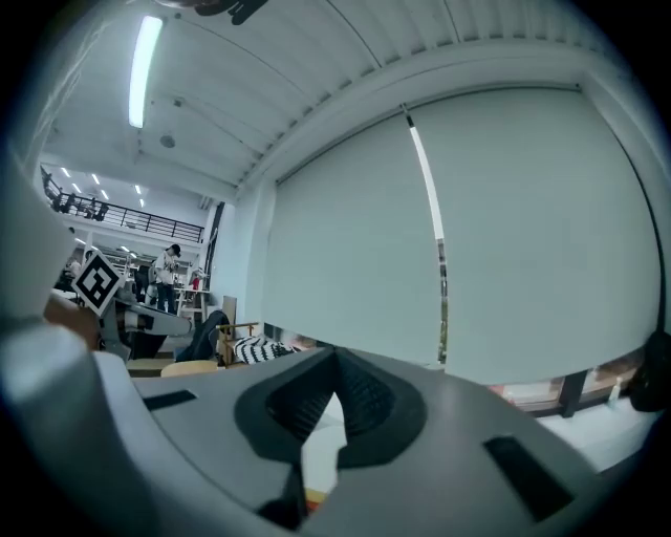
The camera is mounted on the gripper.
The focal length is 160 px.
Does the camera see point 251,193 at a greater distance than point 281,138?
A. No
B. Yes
B
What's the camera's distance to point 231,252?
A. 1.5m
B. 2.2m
B
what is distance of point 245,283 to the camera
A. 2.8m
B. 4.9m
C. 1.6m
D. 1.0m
C
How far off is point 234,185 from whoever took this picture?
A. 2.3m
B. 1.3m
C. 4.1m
A
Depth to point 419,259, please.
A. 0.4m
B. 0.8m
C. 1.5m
B
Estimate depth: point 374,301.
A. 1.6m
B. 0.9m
B
